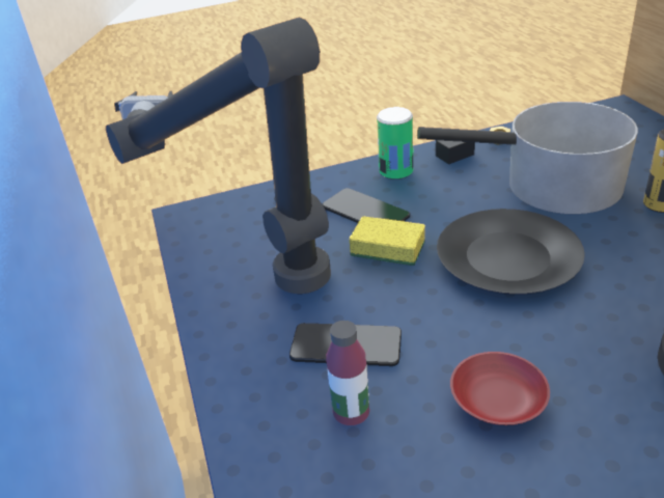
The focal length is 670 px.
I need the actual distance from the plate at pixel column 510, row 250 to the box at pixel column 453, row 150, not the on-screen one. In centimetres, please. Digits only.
30.4

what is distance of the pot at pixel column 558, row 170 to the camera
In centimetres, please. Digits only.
110.9

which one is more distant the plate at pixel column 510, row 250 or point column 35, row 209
plate at pixel column 510, row 250

